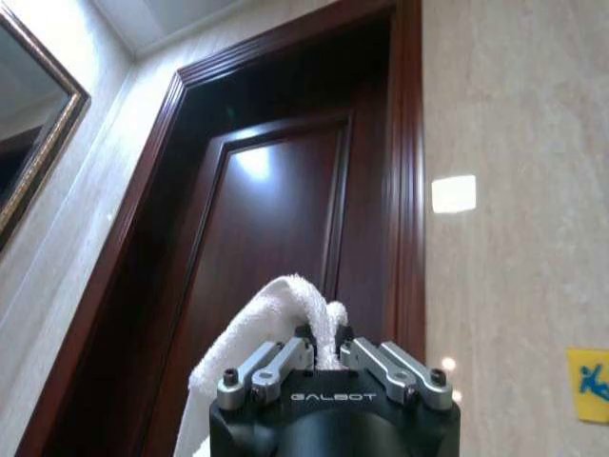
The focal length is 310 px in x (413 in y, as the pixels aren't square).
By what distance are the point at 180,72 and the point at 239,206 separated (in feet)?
1.58

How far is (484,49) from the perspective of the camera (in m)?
0.58

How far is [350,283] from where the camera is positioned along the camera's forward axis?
2.019 feet

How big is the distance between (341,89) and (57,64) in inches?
39.20

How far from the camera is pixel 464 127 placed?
20.83 inches

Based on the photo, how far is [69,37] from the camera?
113.4cm

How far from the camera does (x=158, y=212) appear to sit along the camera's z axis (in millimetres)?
893

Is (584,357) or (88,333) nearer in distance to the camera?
(584,357)

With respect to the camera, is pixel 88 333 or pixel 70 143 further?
pixel 70 143

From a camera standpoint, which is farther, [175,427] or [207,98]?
[207,98]

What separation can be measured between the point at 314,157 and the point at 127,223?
519mm

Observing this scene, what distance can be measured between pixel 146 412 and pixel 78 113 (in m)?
0.89

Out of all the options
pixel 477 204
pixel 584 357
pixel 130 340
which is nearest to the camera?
pixel 584 357

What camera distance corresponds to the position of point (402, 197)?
51.4 cm

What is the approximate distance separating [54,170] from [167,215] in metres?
0.48

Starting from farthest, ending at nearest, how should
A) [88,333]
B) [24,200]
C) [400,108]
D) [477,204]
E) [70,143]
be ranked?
[70,143]
[24,200]
[88,333]
[400,108]
[477,204]

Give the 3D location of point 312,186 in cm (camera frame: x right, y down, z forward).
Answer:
(1.4, -8.7, 76.7)

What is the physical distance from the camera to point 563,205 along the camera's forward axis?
41.6 centimetres

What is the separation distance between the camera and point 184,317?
30.30 inches

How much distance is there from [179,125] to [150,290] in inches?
15.77

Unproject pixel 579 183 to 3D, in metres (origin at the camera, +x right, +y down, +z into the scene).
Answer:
(0.373, -0.051, 0.418)

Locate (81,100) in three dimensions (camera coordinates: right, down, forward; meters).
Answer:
(-0.831, -0.366, 1.131)

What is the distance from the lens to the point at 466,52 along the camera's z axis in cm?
59.3
